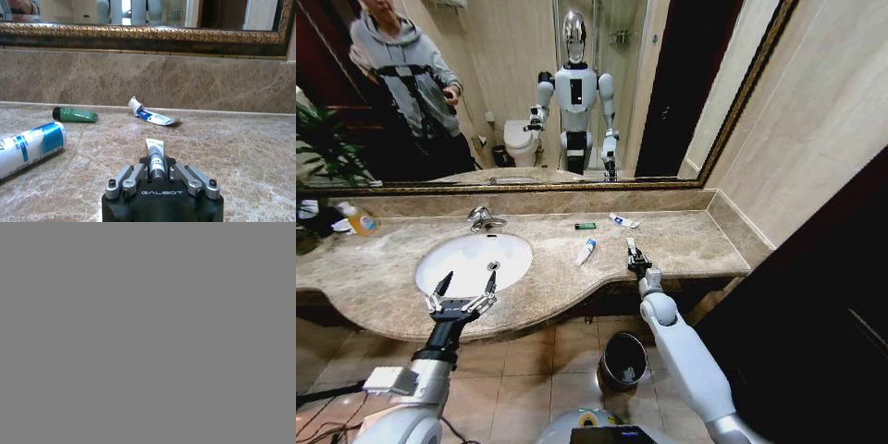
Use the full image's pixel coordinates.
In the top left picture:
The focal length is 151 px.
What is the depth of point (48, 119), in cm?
37.4
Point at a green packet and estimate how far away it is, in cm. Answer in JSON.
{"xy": [74, 114], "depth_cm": 35.3}
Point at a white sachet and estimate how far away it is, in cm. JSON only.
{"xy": [153, 116], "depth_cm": 39.4}
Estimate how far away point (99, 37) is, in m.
0.423
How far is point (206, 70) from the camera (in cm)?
44.2
